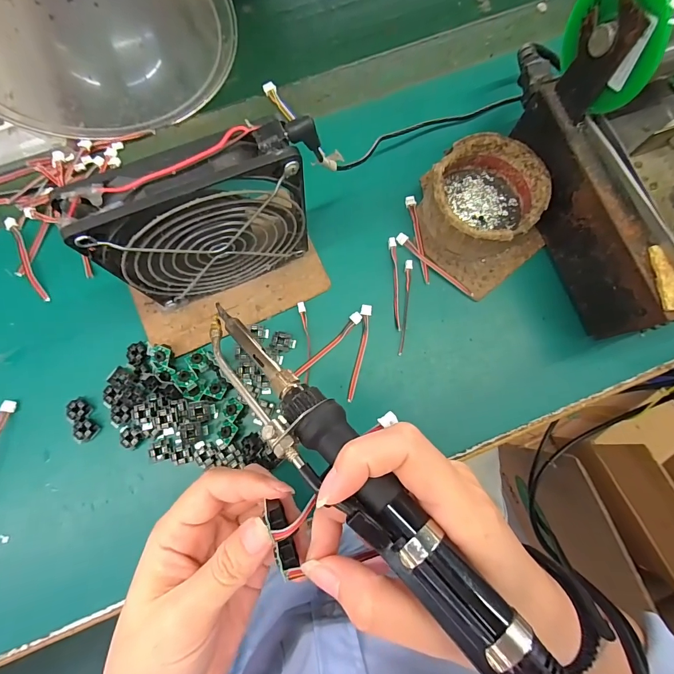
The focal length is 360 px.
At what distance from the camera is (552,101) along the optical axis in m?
0.248

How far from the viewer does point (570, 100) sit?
0.240m

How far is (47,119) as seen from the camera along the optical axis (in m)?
0.280

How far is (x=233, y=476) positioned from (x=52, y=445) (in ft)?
0.641

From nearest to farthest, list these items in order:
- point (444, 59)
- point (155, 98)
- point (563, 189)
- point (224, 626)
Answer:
point (224, 626)
point (563, 189)
point (155, 98)
point (444, 59)

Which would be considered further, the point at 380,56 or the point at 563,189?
the point at 380,56

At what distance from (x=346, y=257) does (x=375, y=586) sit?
22.8 centimetres

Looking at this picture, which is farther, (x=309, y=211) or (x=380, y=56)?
(x=380, y=56)

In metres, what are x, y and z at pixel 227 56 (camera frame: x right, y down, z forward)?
(-0.082, -0.211, 0.273)

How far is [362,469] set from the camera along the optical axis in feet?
0.426

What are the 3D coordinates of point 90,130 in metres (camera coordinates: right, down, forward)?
(-0.197, -0.165, 0.291)

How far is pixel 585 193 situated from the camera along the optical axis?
0.245m

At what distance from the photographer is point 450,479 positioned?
0.441ft

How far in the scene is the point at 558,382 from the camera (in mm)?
285

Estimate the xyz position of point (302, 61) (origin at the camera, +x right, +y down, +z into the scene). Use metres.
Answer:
(-0.032, -0.257, 0.339)

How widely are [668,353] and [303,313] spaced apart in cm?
29.5

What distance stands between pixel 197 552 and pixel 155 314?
0.177 m

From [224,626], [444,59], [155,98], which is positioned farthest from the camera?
[444,59]

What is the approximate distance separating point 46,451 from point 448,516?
0.290 meters

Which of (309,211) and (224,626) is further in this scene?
(309,211)

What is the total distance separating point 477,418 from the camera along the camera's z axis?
0.275 m

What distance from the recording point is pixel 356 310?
0.942ft

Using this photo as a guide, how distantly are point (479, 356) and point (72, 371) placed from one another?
0.319m
